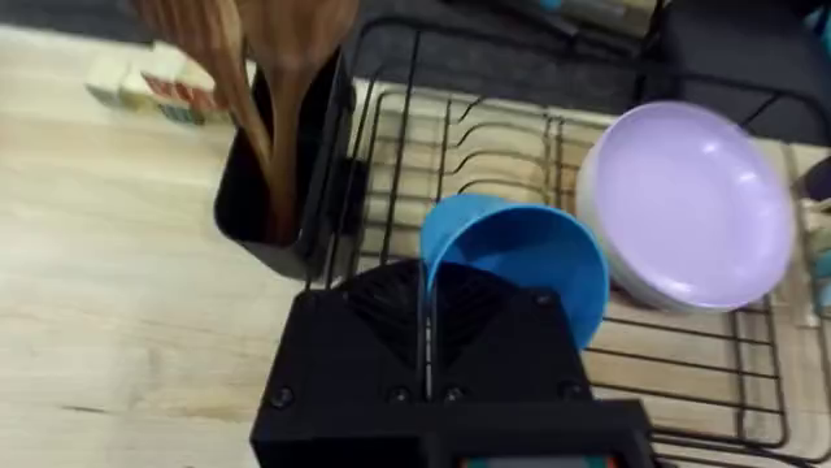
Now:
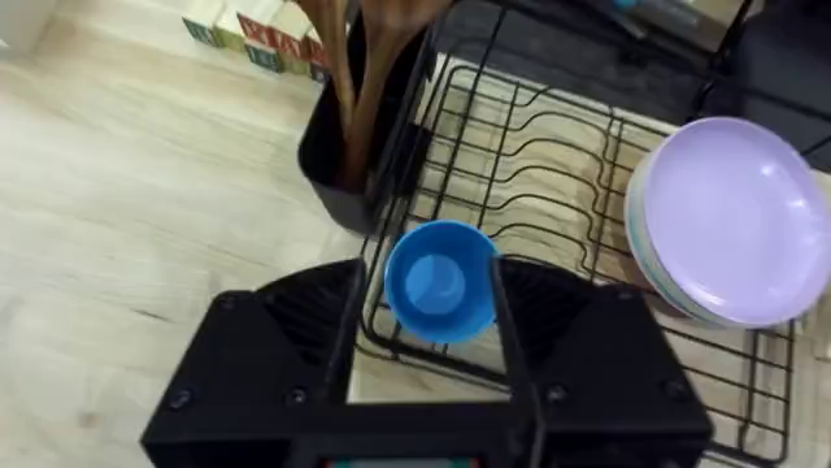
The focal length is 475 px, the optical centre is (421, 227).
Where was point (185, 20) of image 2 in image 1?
[87, 86]
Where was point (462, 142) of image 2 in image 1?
[402, 167]
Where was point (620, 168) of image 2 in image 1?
[566, 168]
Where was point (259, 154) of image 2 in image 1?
[187, 213]
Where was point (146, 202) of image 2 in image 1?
[67, 285]
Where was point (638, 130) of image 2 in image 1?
[579, 128]
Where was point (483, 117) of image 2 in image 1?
[420, 139]
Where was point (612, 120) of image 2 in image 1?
[549, 121]
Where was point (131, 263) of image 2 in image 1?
[58, 355]
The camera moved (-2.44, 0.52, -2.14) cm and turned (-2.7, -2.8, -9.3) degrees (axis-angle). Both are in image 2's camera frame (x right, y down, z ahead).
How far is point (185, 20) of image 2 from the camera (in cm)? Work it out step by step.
Same point in image 1: (87, 86)
Lens distortion: small
Corrected for the turn = (87, 86) rotated by (2.7, 2.8, 9.3) degrees = (143, 16)
Disparity in x = 143 - 185 = -42 px
Pixels from centre = 143 - 421 = -278 px
Depth = (focal length * move right - pixels from centre * move ahead) / disparity = (475 * (-2.44) - (-278) * (-2.14)) / (-42) = (-1159 - 594.92) / (-42) = -1753.92 / (-42) = 41.8 cm
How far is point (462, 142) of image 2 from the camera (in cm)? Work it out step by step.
Same point in image 1: (402, 167)
Lens distortion: small
Corrected for the turn = (402, 167) rotated by (2.7, 2.8, 9.3) degrees = (437, 144)
Disparity in x = 437 - 462 = -25 px
Pixels from centre = 437 - 421 = 16 px
Depth = (focal length * move right - pixels from centre * move ahead) / disparity = (475 * (-2.44) - 16 * (-2.14)) / (-25) = (-1159 - (-34.24)) / (-25) = -1124.76 / (-25) = 45.0 cm
